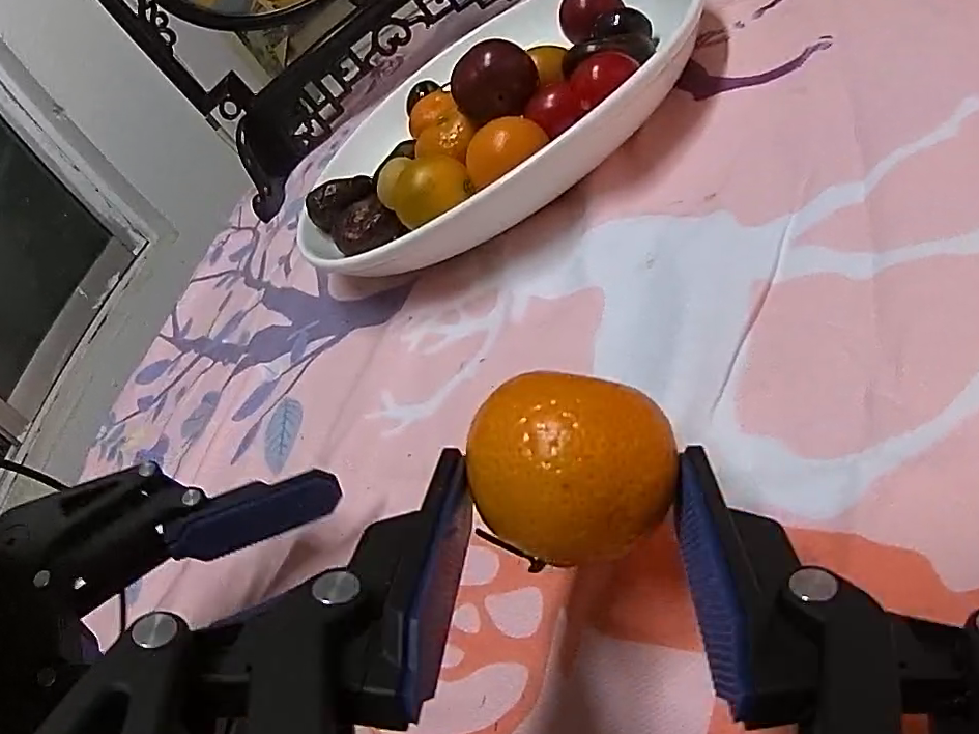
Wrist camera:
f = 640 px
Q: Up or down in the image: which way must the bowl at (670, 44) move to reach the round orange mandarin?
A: down
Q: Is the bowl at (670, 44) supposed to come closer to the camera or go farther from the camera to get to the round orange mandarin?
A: closer
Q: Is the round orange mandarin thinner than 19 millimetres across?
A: No.
